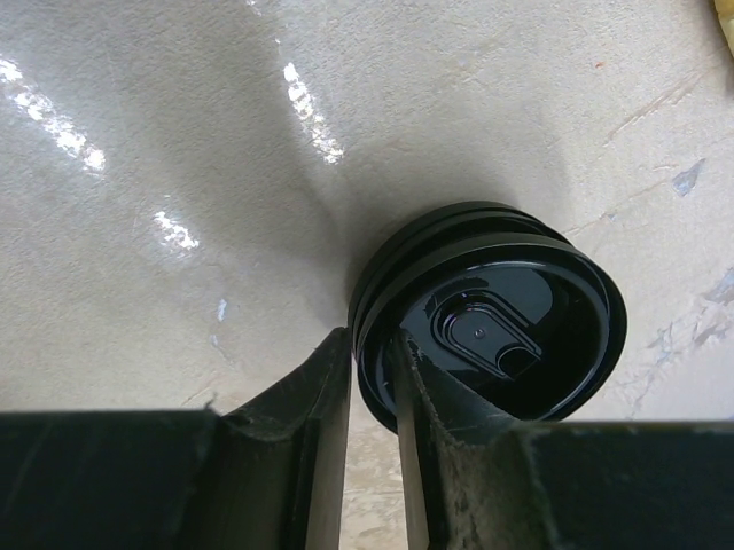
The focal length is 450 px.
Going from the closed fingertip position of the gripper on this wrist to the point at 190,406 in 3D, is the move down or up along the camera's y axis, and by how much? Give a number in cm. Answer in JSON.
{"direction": "down", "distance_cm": 3.3}

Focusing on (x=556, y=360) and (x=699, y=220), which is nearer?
(x=556, y=360)

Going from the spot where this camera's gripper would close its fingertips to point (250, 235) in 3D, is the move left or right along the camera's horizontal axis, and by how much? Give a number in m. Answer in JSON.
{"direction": "left", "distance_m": 0.040}

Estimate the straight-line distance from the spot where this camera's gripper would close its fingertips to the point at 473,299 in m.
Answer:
0.038

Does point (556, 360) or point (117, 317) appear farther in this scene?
point (556, 360)

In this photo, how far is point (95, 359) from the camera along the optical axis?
0.157 meters

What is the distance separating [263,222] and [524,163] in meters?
0.100

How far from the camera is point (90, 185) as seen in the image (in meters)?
0.125

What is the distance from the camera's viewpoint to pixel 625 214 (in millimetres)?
209

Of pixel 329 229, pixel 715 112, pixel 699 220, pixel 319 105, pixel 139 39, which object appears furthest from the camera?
pixel 699 220

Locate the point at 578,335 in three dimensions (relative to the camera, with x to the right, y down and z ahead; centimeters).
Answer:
(7.4, 1.9, 16.4)

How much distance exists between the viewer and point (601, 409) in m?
0.320

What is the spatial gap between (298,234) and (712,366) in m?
0.352

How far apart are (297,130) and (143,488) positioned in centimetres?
12.1

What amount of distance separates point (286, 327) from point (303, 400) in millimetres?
96

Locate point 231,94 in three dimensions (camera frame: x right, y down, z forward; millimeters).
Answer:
(-40, -52, 124)

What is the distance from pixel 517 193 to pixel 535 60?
4.9 centimetres

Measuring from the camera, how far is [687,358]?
1.050ft

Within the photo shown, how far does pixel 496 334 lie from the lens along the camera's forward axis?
168 millimetres

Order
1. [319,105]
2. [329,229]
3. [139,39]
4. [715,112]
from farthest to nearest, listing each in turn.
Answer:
1. [715,112]
2. [329,229]
3. [319,105]
4. [139,39]

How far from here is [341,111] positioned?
0.137 metres

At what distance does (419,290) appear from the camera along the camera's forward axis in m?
0.140

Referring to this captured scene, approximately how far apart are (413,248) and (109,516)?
0.131 meters

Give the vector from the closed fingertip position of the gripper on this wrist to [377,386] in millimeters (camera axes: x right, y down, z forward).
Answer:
(2, 18, 5)

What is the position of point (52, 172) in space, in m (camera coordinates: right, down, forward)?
(-0.087, -0.030, 0.120)

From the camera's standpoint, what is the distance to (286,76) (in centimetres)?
12.6

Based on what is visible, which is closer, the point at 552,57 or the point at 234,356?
the point at 552,57
